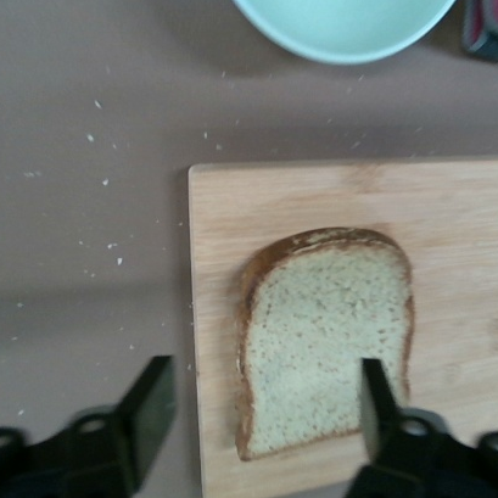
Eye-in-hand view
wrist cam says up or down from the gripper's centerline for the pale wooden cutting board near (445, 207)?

Up.

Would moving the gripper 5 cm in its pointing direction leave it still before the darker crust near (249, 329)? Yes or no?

Yes.

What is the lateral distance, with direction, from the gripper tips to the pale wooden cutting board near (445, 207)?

Right by 10.0 cm.

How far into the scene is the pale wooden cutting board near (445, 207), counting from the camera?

29.0 cm.

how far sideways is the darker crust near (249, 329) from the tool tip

Left by 1.7 cm.

